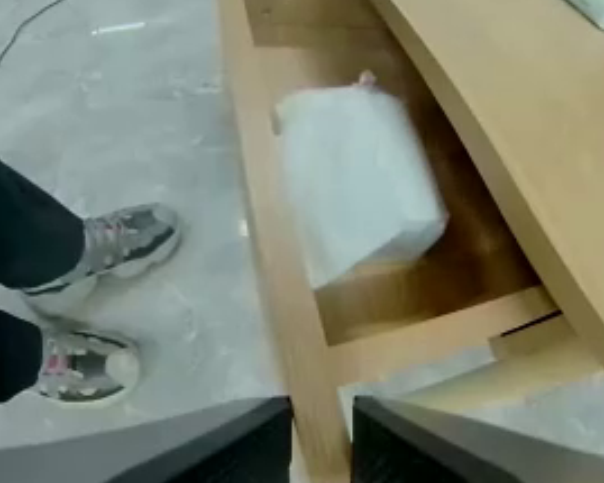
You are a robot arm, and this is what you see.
Please tell me the depth of the spot at pixel (200, 479) as seen from the camera. Round it. -> Maybe 6 centimetres.
Please tell me the depth of the spot at pixel (23, 201) as seen from the camera. Round it. -> Maybe 40 centimetres.
Please tell me the depth of the spot at pixel (317, 450) as seen from the camera. Round it. -> Maybe 11 centimetres.
Please tell me the depth of the spot at pixel (162, 59) as seen from the camera. Round it. -> Maybe 76 centimetres.
Please tell me the depth of the spot at pixel (254, 436) as seen from the camera. Round it. -> Maybe 9 centimetres.
Please tell me the depth of the spot at pixel (468, 1) as seen from the camera. Round it. -> Maybe 21 centimetres.
What distance separates the spot at pixel (333, 104) from the camera? Round it. -> Around 19 centimetres.
